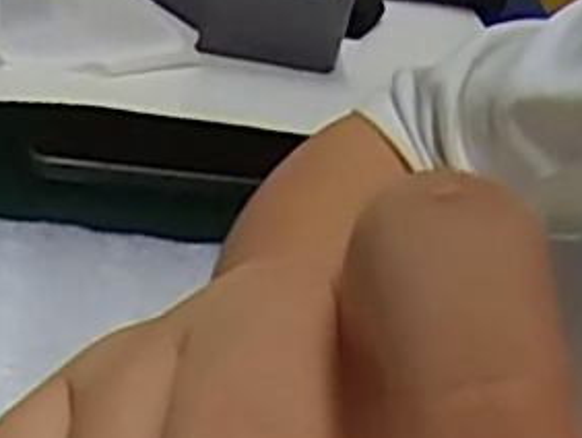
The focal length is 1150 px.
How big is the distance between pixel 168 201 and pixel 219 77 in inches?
3.39

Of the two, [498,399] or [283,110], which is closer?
[498,399]

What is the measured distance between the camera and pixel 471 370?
0.110 meters

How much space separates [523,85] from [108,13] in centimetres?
24.1

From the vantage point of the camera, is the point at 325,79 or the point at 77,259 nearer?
the point at 77,259

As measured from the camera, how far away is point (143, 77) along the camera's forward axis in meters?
0.497

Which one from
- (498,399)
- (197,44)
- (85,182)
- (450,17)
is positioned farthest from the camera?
(450,17)

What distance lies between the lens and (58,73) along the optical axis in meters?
0.468

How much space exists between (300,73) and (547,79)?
255 millimetres

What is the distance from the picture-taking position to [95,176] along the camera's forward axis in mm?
460

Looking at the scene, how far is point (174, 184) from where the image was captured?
0.472m

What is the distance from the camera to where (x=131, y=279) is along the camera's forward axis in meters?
0.422

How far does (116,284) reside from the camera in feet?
1.372

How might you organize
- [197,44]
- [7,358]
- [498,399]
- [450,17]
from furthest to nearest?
[450,17]
[197,44]
[7,358]
[498,399]

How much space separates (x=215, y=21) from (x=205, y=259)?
0.518 feet

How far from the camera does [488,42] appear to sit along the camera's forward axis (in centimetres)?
36.8

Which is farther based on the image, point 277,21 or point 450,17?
point 450,17

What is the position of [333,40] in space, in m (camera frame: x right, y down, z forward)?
(0.021, -0.087, 0.557)

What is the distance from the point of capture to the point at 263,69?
0.554 metres

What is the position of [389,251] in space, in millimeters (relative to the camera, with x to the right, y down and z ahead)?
(10, 3, 120)

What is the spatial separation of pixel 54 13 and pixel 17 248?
120mm

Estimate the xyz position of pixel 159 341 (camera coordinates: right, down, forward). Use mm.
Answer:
(-18, 17, 156)
